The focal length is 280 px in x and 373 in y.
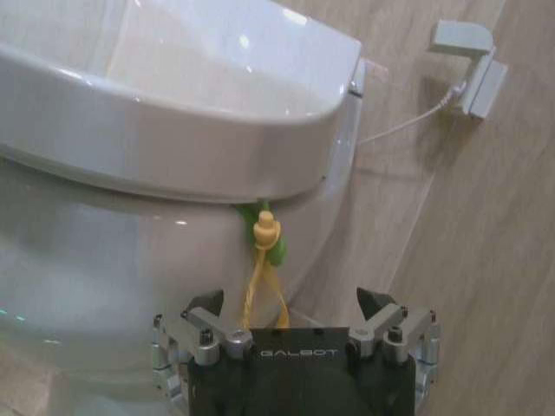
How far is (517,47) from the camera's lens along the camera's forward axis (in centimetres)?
53.7

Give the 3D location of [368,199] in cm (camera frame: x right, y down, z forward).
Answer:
(24.7, -2.6, 79.5)

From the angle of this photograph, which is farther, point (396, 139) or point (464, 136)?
point (396, 139)

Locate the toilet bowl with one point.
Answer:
[103, 242]

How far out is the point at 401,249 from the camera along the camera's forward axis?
78.4 centimetres

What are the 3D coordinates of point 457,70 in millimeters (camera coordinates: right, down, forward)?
(462, -276, 730)

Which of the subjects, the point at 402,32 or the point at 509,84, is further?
the point at 402,32

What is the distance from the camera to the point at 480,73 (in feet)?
1.938

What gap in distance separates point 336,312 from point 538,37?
0.629 m

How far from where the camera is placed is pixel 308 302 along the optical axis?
33.64 inches

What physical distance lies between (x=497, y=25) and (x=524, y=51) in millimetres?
212

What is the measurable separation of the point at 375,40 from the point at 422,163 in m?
0.279

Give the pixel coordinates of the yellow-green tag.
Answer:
(263, 238)

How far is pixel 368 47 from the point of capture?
2.455 ft

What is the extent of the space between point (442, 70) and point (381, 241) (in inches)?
14.66

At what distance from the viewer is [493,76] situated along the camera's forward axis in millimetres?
580

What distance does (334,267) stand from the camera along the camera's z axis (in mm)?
828

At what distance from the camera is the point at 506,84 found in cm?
53.3

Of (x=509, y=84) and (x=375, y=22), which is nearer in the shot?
(x=509, y=84)
